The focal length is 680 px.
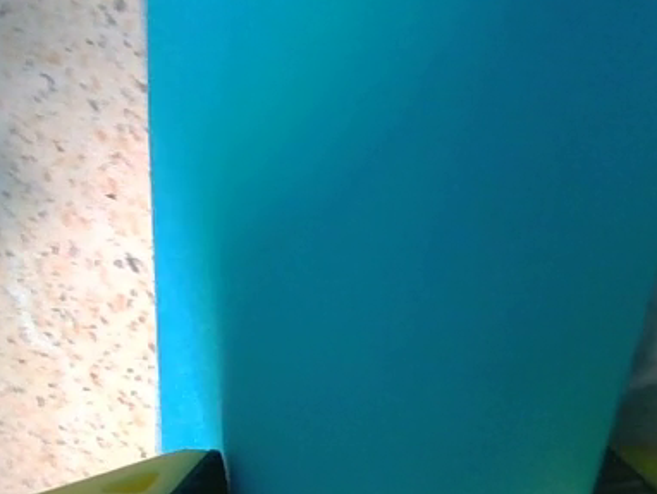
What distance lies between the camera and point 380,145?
0.071 metres

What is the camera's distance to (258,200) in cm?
7.9

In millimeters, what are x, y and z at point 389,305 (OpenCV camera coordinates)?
(7, 7, 78)

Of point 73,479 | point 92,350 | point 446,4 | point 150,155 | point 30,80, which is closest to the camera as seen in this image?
point 446,4

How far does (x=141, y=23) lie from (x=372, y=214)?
0.079 m

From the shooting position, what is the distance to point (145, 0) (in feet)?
0.403

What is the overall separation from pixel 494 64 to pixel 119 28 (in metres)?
0.094

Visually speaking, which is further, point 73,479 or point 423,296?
point 73,479

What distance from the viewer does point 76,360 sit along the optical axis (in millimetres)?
201

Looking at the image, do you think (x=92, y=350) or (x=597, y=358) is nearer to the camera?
(x=597, y=358)

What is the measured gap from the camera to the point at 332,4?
0.067 metres

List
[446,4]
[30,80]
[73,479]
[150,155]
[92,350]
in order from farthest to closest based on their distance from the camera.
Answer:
1. [73,479]
2. [92,350]
3. [30,80]
4. [150,155]
5. [446,4]

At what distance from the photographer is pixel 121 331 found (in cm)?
17.7

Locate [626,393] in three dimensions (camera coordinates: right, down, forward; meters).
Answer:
(0.040, 0.019, 0.086)

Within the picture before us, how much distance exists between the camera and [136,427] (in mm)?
189

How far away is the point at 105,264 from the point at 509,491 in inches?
4.63

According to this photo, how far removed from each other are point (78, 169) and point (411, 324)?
11.4 cm

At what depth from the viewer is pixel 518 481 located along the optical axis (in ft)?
0.283

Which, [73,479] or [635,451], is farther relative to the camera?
[73,479]

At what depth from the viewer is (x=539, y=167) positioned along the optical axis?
0.225ft

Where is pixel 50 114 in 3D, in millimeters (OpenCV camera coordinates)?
(-65, -31, 165)
